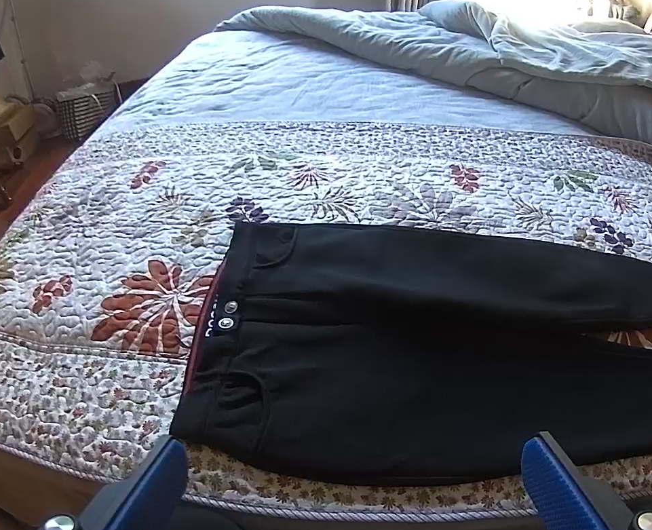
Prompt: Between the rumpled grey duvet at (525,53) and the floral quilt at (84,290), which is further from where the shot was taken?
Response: the rumpled grey duvet

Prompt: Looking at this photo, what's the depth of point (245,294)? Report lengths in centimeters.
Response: 50.6 cm

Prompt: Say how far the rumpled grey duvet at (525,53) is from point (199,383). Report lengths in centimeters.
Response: 112.4 cm

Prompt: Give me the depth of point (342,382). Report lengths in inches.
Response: 16.4 in

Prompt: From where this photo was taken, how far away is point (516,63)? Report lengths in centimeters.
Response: 94.5 cm

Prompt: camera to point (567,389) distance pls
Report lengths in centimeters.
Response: 39.4 cm

